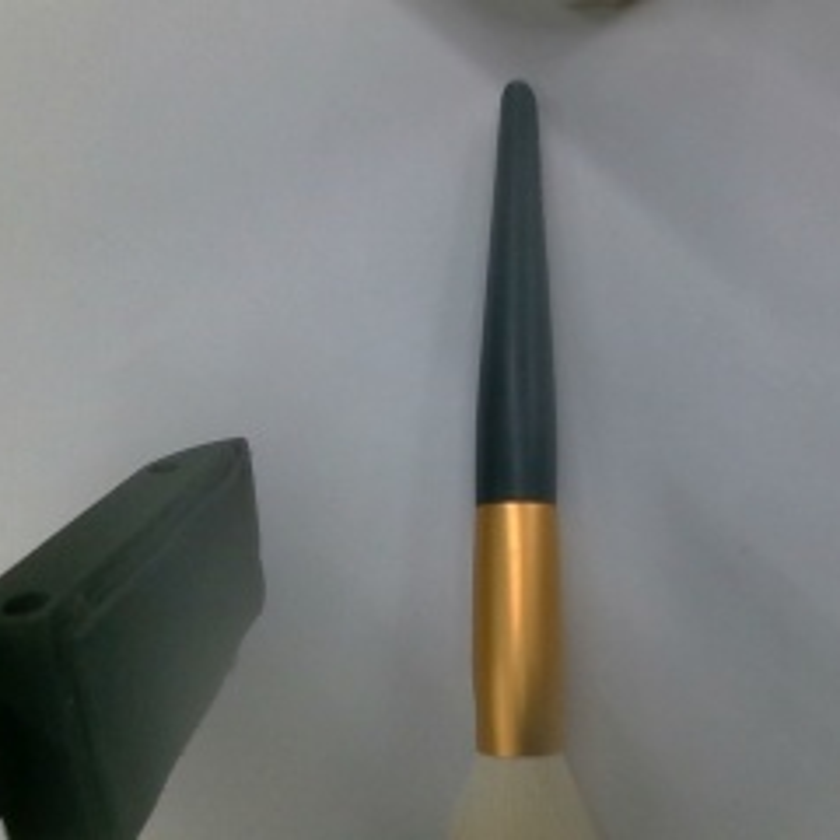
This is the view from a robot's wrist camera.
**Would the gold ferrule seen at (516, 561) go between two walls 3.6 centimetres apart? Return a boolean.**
True

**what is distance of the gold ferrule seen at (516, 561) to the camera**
0.145 metres

